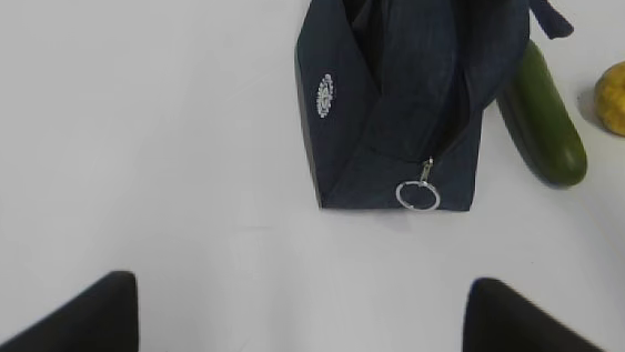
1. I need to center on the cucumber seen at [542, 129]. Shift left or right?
Right.
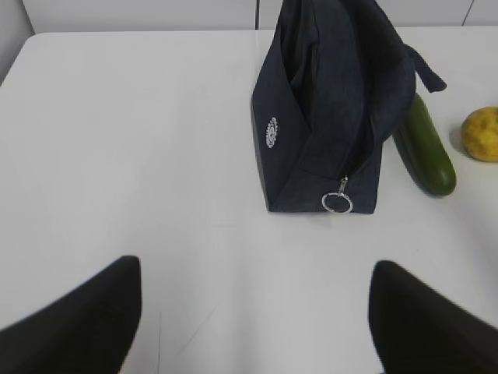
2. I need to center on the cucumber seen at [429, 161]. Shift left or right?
Right.
